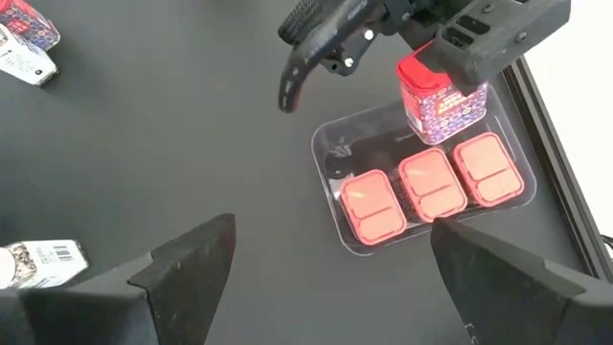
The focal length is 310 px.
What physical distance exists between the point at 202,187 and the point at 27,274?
19.3 centimetres

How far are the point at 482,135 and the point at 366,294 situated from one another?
0.215 meters

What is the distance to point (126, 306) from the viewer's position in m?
0.051

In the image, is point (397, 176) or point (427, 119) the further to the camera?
point (397, 176)

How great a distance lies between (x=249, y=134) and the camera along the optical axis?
41.0 cm

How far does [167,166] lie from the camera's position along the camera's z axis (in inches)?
16.18

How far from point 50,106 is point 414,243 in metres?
0.533

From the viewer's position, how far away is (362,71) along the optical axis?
41.3cm

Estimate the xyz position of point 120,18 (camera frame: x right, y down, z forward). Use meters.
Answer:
(-0.281, -0.231, 0.459)

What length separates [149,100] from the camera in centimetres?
43.0

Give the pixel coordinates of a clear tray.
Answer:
[337, 164]

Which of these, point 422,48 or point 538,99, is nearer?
point 422,48

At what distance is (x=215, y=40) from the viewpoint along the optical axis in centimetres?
43.8

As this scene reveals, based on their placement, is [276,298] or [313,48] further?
[276,298]

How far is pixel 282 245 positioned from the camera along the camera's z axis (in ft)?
1.249

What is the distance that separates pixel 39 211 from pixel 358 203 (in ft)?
1.400

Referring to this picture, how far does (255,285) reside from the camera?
37.5 centimetres

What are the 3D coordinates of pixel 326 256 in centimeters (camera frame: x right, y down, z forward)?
(2.1, 9.9, 37.5)
